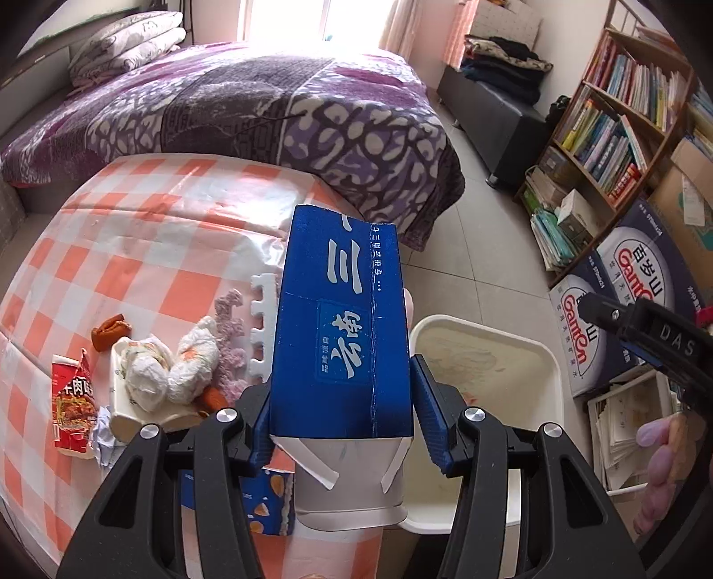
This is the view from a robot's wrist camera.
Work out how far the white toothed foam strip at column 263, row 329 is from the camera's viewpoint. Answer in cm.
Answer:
23 cm
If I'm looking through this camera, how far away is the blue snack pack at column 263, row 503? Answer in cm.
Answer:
15 cm
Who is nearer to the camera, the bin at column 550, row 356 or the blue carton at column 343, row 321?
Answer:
The blue carton
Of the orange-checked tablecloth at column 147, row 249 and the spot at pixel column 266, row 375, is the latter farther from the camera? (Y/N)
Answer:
N
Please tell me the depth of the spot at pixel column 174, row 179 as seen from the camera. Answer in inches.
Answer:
13 in
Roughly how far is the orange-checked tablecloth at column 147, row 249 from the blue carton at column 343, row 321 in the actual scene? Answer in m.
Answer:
0.29 m
